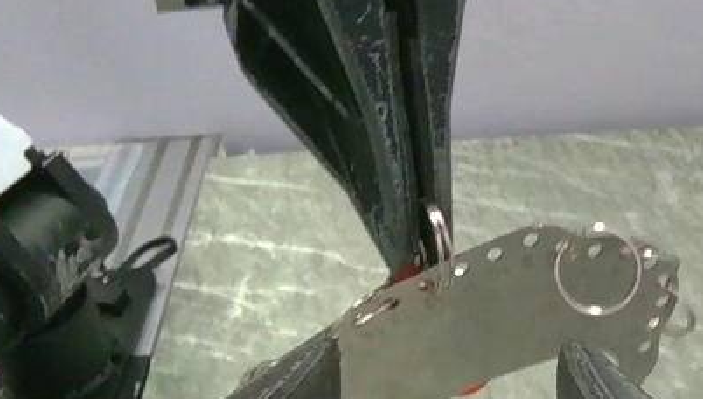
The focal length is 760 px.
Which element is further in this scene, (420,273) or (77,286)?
(77,286)

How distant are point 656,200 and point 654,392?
0.213 m

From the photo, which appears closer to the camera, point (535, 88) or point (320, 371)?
point (320, 371)

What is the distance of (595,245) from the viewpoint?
0.615ft

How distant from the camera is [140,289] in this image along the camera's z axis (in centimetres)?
57.1

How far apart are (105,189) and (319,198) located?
18.6cm

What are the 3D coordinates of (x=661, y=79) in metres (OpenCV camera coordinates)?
(0.298, -0.116, 0.701)

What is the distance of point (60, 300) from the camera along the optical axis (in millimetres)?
430

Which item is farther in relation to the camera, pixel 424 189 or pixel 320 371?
pixel 424 189

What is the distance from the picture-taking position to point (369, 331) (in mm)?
186

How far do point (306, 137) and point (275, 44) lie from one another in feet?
0.082

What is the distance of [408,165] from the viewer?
181 millimetres

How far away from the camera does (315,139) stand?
0.206 metres

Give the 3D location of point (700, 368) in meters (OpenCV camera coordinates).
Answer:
(0.225, 0.109, 0.456)

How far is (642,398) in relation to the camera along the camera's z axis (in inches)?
3.94

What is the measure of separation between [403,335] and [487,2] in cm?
52.8

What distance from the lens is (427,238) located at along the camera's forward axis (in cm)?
18.6
